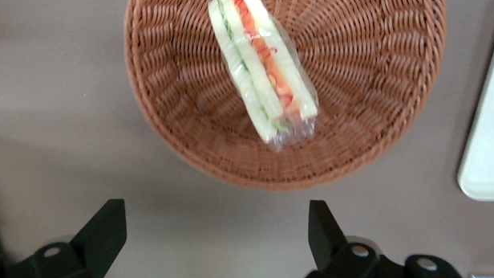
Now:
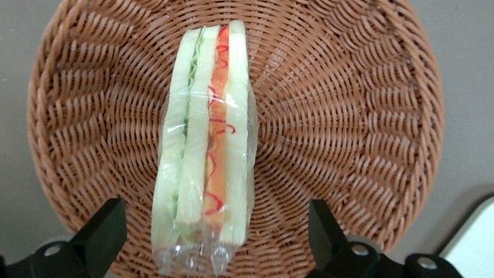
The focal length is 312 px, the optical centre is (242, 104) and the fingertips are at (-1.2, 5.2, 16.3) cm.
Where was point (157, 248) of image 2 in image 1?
[266, 140]
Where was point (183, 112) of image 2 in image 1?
[237, 57]
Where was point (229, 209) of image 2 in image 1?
[298, 96]
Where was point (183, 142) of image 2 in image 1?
[248, 75]
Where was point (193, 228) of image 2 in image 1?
[282, 119]
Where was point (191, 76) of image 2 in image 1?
[229, 32]
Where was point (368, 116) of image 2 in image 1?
[384, 21]
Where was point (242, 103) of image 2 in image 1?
[272, 29]
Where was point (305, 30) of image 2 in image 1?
out of view
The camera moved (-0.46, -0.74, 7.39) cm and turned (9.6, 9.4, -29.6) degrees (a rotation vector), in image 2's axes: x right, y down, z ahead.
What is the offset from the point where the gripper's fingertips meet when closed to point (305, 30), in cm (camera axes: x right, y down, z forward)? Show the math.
In image 1: out of view, so can't triangulate
Estimated depth ≈ 24.6 cm
Right of the camera = (x − centre x) × depth ÷ focal length = (305 − 242) × 24.6 ÷ 312 = 5.0 cm
Down from the camera = (y − centre y) × depth ÷ focal length = (30 − 104) × 24.6 ÷ 312 = -5.8 cm
Offset = (right, down, depth) − fingertips = (5.0, -5.8, 24.6) − (-1.2, 5.2, 16.3) = (6.2, -11.0, 8.3) cm
Would the fingertips close on that exact spot? no
